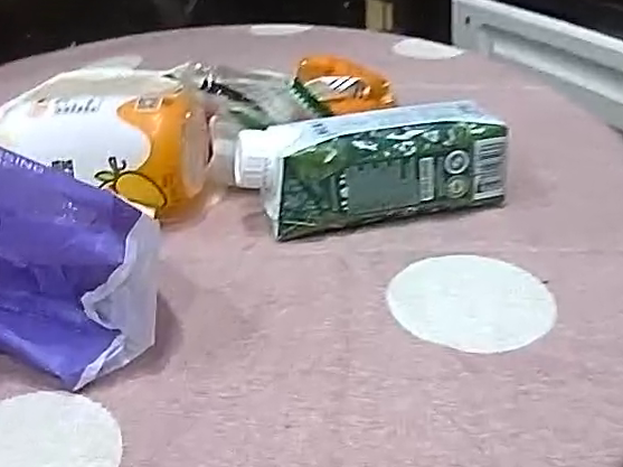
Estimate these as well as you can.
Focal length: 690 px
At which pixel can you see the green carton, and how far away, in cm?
(387, 168), 32 centimeters
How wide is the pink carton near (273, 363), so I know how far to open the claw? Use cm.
This image doesn't seem to have a pink carton in it.
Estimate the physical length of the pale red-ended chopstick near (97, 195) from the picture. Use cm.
I can't see the pale red-ended chopstick here.
